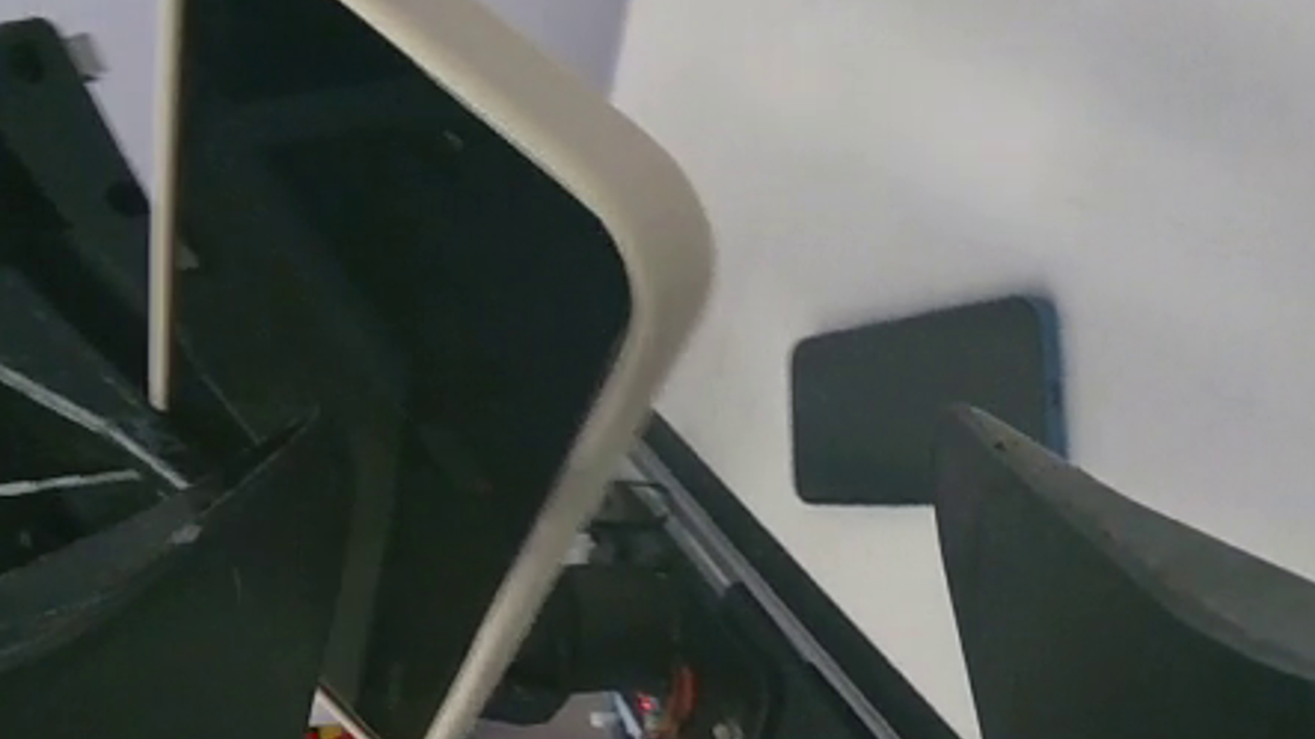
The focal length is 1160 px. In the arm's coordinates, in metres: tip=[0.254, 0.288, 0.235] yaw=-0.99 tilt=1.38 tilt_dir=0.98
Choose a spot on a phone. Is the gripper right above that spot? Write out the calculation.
Phone: at (417, 235)
Spot straight below the gripper: (642, 433)
Offset right in the image: about 0.008 m (as if seen from straight overhead; perspective puts the point's pixel left of the landing spot)
Offset up in the image: about 0.020 m
Image right, in the arm's axes = (cos(yaw), sin(yaw)) = (cos(-0.99), sin(-0.99)) = (0.549, -0.836)
Image up, in the arm's axes = (-sin(yaw), cos(yaw)) = (0.836, 0.549)
Move = offset right * image right + offset up * image up = 0.008 * (0.549, -0.836) + 0.020 * (0.836, 0.549) = (0.021, 0.004) m
Target = tip + move = (0.254, 0.288) + (0.021, 0.004) = (0.275, 0.292) m
Distance to move = sqrt(0.021^2 + 0.004^2) = 0.021 m
Lined up (within 0.02 m)? 0.021 >= 0.02, so no
